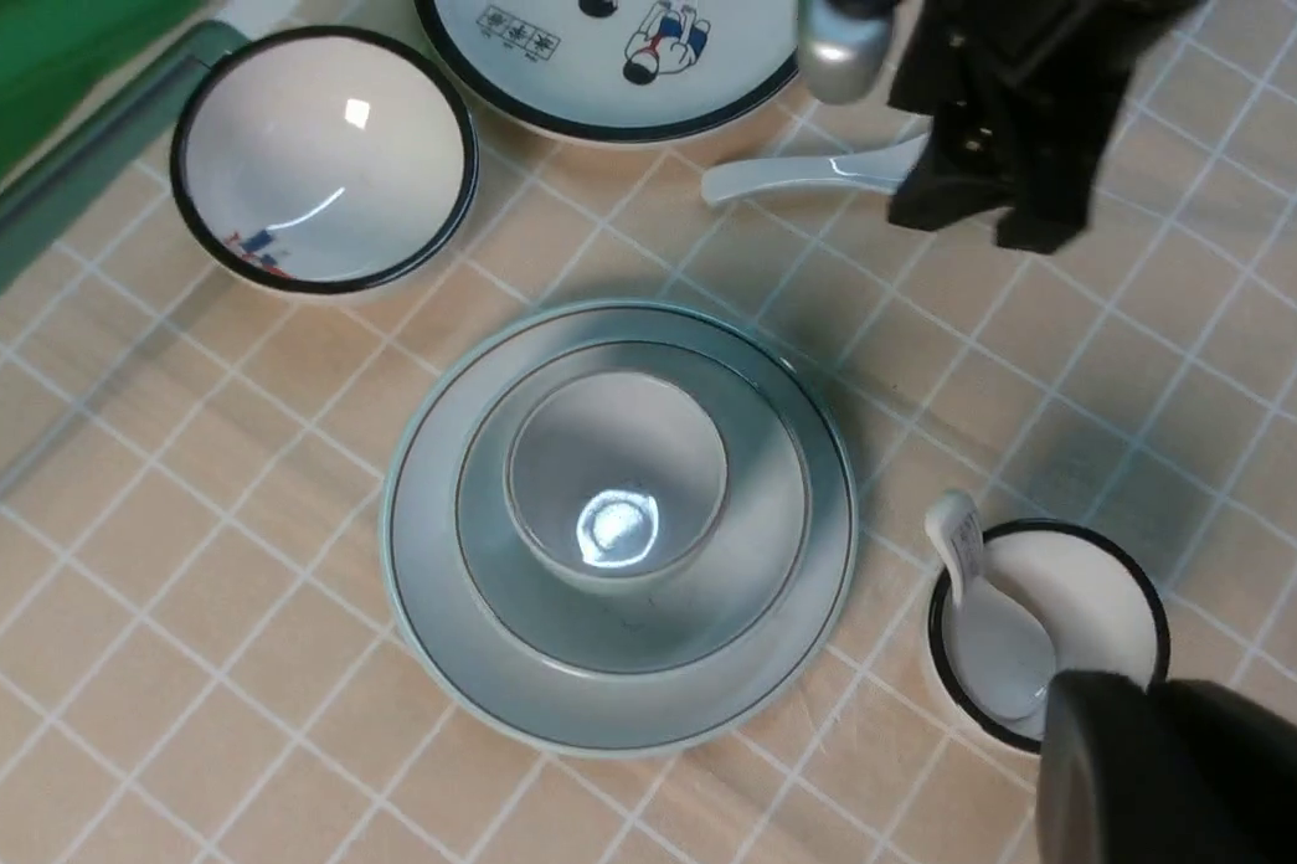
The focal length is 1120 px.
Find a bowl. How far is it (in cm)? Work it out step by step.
Position in the image: (324, 138)
Edge pixels: (192, 233), (454, 90)
Apparent size = sqrt((454 - 192)**2 + (233 - 90)**2) = 298 px
Actual size ~ 11.2 cm
Depth = focal length * actual size / apparent size = 1120 * 11.2 / 298 = 42.1 cm
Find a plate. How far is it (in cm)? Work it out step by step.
Position in the image: (588, 715)
Edge pixels: (381, 529), (855, 529)
Apparent size = 855 - 381 = 474 px
Actual size ~ 17.9 cm
Depth = focal length * actual size / apparent size = 1120 * 17.9 / 474 = 42.3 cm
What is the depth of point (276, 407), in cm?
45.4
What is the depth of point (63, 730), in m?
0.41
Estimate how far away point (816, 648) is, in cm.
41.4
